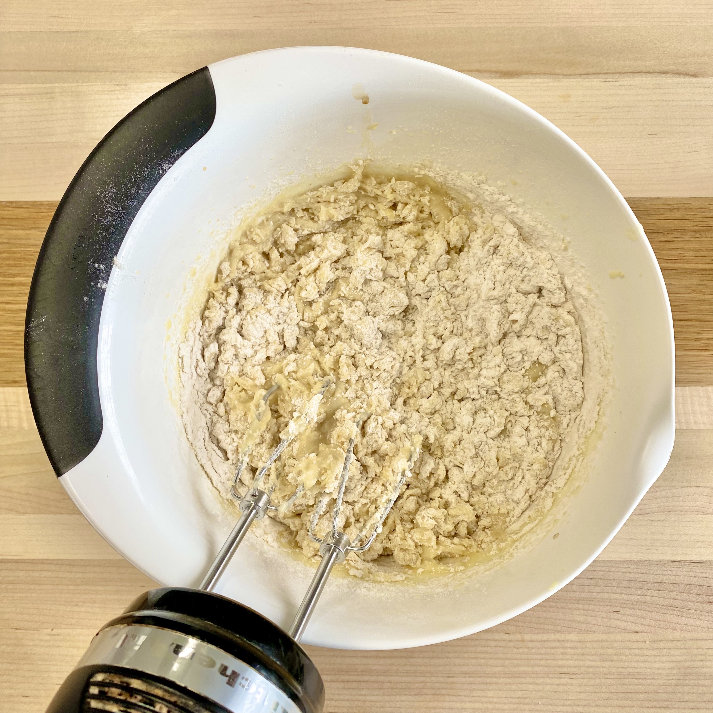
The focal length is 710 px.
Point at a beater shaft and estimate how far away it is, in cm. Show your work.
Position in the image: (319, 580)
Endpoints: (294, 638), (342, 532)
Apparent size = sqrt((342 - 294)^2 + (638 - 532)^2) = 116 px
True size ≈ 5.4 cm
Depth = focal length * true size / apparent size = 710 * 5.4 / 116 = 33.1 cm
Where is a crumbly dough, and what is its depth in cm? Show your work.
Position in the image: (393, 361)
Endpoints: (217, 281), (559, 447)
Apparent size = sqrt((559 - 217)^2 + (447 - 281)^2) = 380 px
True size ≈ 19.7 cm
Depth = focal length * true size / apparent size = 710 * 19.7 / 380 = 36.8 cm
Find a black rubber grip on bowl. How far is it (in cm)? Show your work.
Position in the image: (93, 258)
Endpoints: (45, 449), (205, 67)
Apparent size = sqrt((205 - 45)^2 + (449 - 67)^2) = 414 px
True size ≈ 18.0 cm
Depth = focal length * true size / apparent size = 710 * 18.0 / 414 = 30.9 cm
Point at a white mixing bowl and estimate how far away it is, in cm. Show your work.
Position in the image: (191, 232)
Endpoints: (31, 296), (670, 351)
Apparent size = sqrt((670 - 31)^2 + (351 - 296)^2) = 641 px
True size ≈ 29.6 cm
Depth = focal length * true size / apparent size = 710 * 29.6 / 641 = 32.8 cm
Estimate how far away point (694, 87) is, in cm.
37.8
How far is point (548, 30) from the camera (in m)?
0.380
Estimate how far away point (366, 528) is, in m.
0.352
